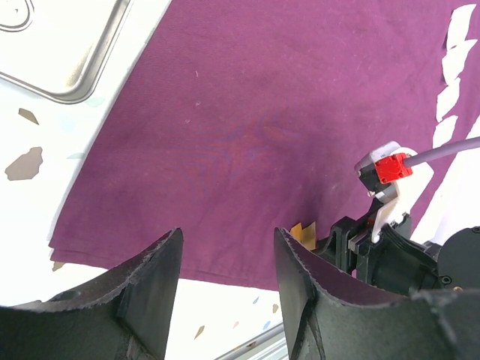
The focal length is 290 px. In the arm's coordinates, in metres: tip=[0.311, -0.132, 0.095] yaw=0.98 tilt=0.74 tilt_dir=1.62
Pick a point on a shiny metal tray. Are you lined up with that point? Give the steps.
Shiny metal tray: at (55, 41)
Where the gripper would land if lowered vertically: (164, 178)
Gap right in the picture ≈ -0.049 m
Gap up in the picture ≈ 0.087 m
Picture right, in the arm's axes = (cos(yaw), sin(yaw)) = (cos(0.98), sin(0.98)) = (0.557, 0.830)
Picture up, in the arm's axes = (-sin(yaw), cos(yaw)) = (-0.830, 0.557)
Move = gap right × picture right + gap up × picture up = -0.049 × (0.557, 0.830) + 0.087 × (-0.830, 0.557) = (-0.100, 0.008) m
Goal = tip + move = (0.311, -0.132) + (-0.100, 0.008) = (0.211, -0.124) m
Distance to move = √((-0.100)² + 0.008²) = 0.100 m
Lined up (within 0.02 m)? 0.100 ≥ 0.02, so no
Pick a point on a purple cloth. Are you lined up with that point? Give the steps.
Purple cloth: at (250, 106)
Where the gripper would land if lowered vertically: (164, 178)
Gap right in the picture ≈ 0.076 m
Gap up in the picture ≈ 0.043 m
Picture right, in the arm's axes = (cos(yaw), sin(yaw)) = (cos(0.98), sin(0.98)) = (0.557, 0.830)
Picture up, in the arm's axes = (-sin(yaw), cos(yaw)) = (-0.830, 0.557)
Move = gap right × picture right + gap up × picture up = 0.076 × (0.557, 0.830) + 0.043 × (-0.830, 0.557) = (0.007, 0.087) m
Goal = tip + move = (0.311, -0.132) + (0.007, 0.087) = (0.318, -0.045) m
Distance to move = √(0.007² + 0.087²) = 0.087 m
Lined up (within 0.02 m)? 0.087 ≥ 0.02, so no
